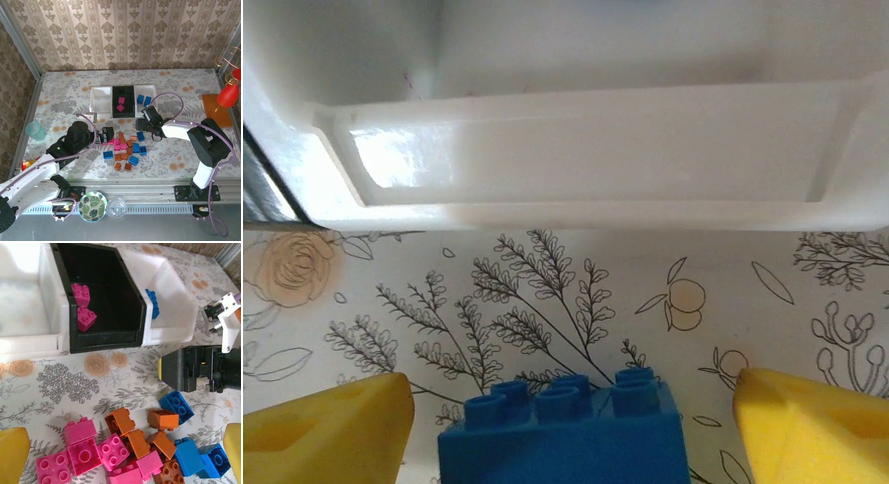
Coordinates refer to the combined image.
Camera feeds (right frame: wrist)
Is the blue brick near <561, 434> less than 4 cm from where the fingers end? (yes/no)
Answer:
Yes
